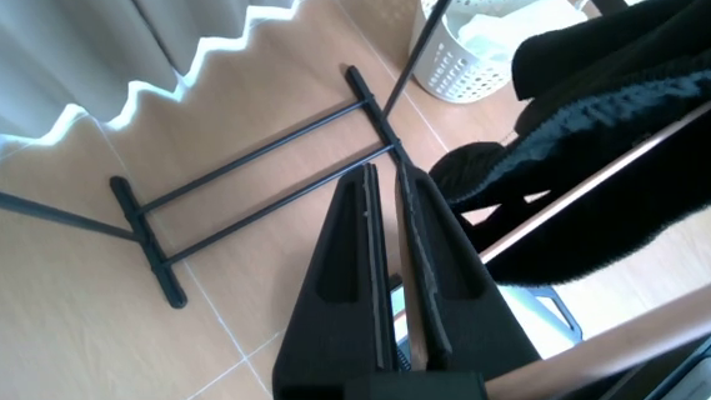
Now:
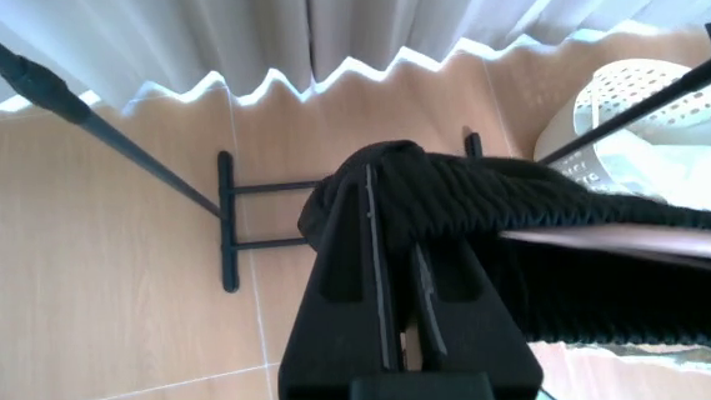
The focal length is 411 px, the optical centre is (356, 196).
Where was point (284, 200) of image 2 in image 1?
[197, 199]
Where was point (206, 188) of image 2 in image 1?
[111, 217]
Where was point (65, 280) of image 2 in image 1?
out of view
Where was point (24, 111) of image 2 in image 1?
out of view
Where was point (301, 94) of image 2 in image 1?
[173, 93]
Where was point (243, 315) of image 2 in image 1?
[201, 321]
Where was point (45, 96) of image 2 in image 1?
out of view
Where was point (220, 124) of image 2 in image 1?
[99, 153]
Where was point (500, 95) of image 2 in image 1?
[360, 23]
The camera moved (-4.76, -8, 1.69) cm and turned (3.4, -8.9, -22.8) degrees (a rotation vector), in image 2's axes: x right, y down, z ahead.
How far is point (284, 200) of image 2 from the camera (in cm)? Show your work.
In image 1: (197, 199)
Lens distortion: small
With the camera's turn undone = (197, 199) rotated by (-3.4, 8.9, 22.8) degrees = (271, 175)
Shift in y = 175 - 200 = -25 px
Pixels from centre = 175 - 196 = -21 px
Depth = (focal length · move down - pixels from centre · move ahead) / shift = (411 · (-8) - (-21) · 1.69) / (-25) = (-3288 - (-35.49)) / (-25) = -3252.51 / (-25) = 130.1 cm
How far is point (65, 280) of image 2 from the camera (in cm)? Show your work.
In image 1: out of view, so can't triangulate
Depth by eye ≈ 118.5 cm
